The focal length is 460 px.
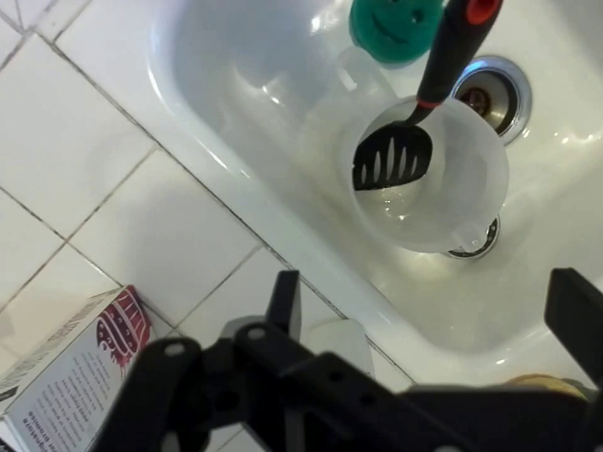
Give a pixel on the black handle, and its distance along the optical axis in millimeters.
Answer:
(450, 53), 263 millimeters

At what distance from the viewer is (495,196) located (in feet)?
1.28

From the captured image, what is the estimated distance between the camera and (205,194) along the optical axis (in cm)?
38.0

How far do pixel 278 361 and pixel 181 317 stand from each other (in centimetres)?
32.6

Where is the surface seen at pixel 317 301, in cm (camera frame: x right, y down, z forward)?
(1.4, 6.6, 40.2)

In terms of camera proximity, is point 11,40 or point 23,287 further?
point 23,287

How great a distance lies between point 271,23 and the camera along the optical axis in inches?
19.93

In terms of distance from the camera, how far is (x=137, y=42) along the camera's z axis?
1.137 feet

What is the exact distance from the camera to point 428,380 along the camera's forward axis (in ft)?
1.38

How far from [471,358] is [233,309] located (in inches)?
8.74

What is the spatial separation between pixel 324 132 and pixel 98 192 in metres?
0.27

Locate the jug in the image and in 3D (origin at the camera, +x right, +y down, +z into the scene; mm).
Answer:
(469, 182), at (159, -41, 424)

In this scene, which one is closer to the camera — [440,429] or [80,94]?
[440,429]

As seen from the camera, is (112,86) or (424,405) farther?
(112,86)

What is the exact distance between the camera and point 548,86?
1.725 ft

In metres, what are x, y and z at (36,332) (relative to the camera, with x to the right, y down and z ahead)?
(-0.226, 0.091, 0.415)

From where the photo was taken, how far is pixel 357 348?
0.38 m

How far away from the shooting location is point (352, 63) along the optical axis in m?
0.53
